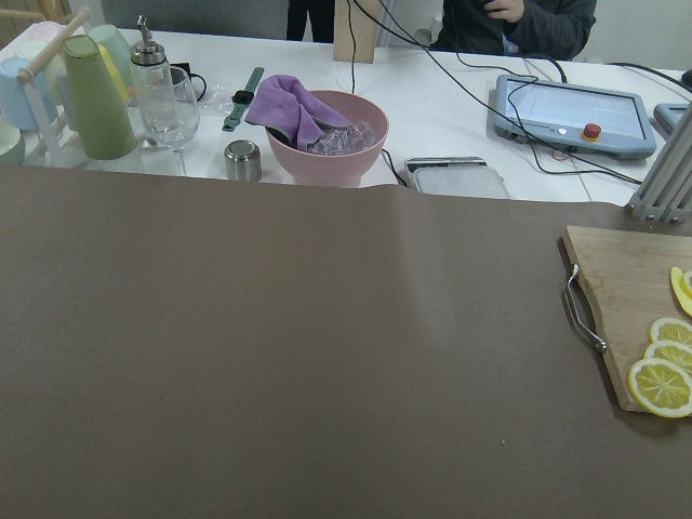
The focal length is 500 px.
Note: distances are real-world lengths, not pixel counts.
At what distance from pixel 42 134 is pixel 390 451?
69.8cm

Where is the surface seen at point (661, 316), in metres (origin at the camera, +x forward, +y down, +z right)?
(0.522, 0.056, 0.327)

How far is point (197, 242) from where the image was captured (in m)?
0.58

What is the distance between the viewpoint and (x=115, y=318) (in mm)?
500

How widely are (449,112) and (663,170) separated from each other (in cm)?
49.5

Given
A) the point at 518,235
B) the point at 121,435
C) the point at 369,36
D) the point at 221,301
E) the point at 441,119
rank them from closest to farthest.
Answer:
1. the point at 121,435
2. the point at 221,301
3. the point at 518,235
4. the point at 441,119
5. the point at 369,36

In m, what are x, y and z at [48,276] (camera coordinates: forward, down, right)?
(0.531, 0.015, -0.316)

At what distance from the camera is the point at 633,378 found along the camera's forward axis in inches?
18.14

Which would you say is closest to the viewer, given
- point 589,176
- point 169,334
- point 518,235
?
point 169,334

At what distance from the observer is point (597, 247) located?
1.935 ft

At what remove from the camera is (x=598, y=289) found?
544mm

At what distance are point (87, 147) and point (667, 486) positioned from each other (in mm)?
769

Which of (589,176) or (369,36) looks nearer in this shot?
(589,176)

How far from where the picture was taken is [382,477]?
1.344ft

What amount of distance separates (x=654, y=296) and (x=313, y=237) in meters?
0.38

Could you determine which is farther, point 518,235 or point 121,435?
point 518,235

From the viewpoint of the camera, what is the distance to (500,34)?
4.505ft

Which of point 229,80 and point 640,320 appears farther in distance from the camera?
point 229,80

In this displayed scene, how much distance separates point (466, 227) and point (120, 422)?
1.425 feet

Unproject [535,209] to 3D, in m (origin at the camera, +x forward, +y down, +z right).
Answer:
(0.657, -0.069, 0.247)

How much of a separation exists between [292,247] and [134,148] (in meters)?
0.32

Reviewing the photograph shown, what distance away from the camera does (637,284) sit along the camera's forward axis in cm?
55.1

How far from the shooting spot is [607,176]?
2.949ft
